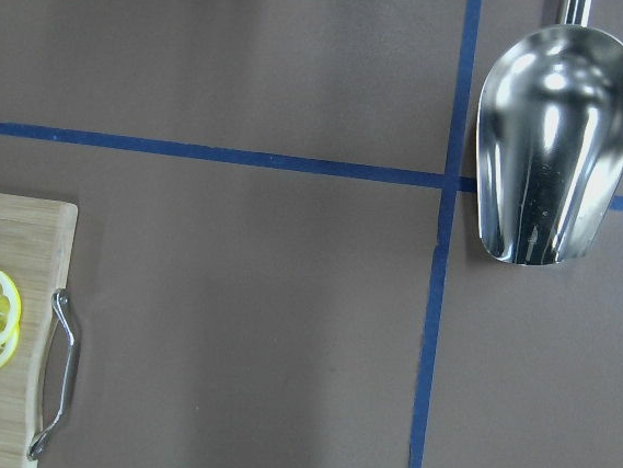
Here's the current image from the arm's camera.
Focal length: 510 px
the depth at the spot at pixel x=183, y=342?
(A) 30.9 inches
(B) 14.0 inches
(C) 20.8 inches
(B)

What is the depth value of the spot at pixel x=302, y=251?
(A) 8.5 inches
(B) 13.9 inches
(B)

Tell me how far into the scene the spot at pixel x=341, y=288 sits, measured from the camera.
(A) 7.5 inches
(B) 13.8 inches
(B)

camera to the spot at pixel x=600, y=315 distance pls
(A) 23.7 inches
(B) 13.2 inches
(B)

